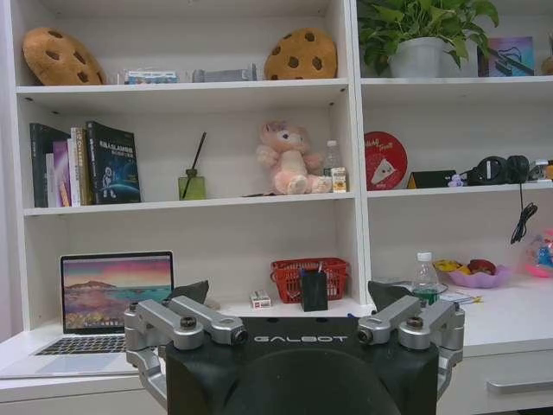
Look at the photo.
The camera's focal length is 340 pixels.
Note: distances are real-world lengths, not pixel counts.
Quick check: how far is point (103,259) from point (447,99)? Answer: roughly 123.9cm
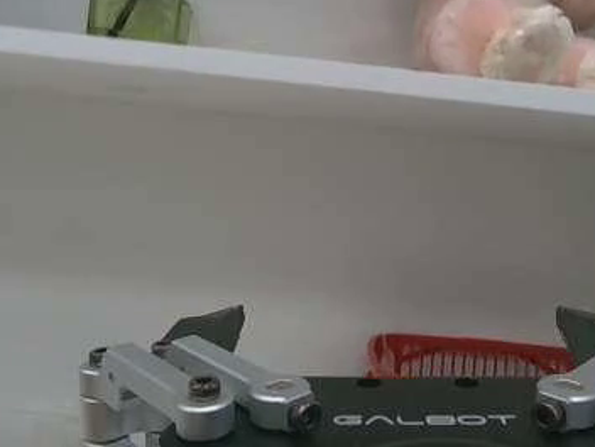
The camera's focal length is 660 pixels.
Quick check: how far is point (592,92) from point (100,183)? Answer: roughly 48.6cm
